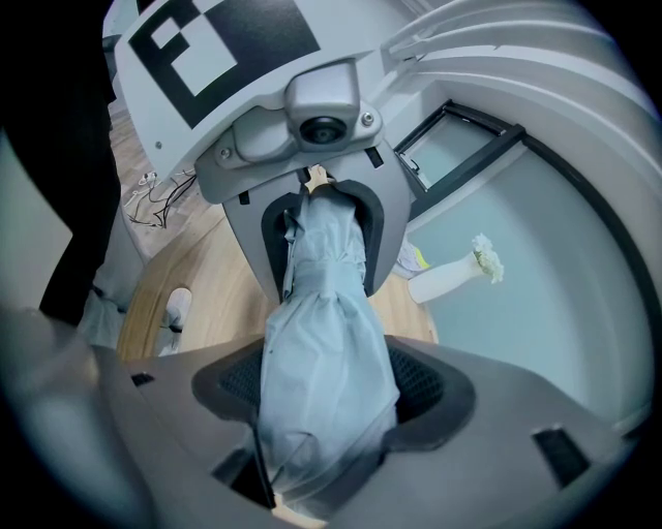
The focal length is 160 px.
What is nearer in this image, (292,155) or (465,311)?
(292,155)

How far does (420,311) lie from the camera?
0.517 m

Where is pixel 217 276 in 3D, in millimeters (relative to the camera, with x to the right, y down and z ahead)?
(-164, 23, 193)

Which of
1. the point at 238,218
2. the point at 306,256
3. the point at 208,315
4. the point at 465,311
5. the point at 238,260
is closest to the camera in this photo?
the point at 238,218

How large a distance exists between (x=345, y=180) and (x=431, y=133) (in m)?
1.907

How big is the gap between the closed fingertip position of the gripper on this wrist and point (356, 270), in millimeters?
52

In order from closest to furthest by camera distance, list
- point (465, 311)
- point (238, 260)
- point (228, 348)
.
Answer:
point (228, 348), point (238, 260), point (465, 311)

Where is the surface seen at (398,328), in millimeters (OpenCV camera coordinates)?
(181, 188, 393)

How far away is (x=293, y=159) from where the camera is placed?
2.82 inches

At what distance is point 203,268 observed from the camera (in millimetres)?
184

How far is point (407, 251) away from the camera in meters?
0.564

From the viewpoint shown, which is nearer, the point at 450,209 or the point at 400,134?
the point at 450,209

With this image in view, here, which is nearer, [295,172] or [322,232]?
[295,172]

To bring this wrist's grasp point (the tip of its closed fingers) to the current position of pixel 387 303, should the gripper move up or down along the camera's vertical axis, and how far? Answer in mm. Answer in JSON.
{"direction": "down", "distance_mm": 67}

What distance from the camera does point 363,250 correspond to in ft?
0.363

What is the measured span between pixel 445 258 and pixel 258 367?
112.2 centimetres

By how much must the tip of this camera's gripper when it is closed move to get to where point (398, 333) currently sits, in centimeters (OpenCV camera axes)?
(18.5, 14.6, 27.7)

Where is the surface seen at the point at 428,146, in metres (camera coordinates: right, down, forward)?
(0.924, -1.099, 1.170)

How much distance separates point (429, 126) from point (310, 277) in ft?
6.539

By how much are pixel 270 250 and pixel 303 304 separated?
0.045m

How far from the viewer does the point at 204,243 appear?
198 mm

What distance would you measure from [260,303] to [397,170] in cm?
23.1

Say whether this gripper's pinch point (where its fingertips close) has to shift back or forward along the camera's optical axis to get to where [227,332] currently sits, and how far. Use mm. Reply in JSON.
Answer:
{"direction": "forward", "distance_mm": 65}

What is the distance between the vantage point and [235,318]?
0.186 m

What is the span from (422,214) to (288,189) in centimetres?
127.4

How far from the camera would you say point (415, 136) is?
4.113ft

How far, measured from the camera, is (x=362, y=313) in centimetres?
8.5
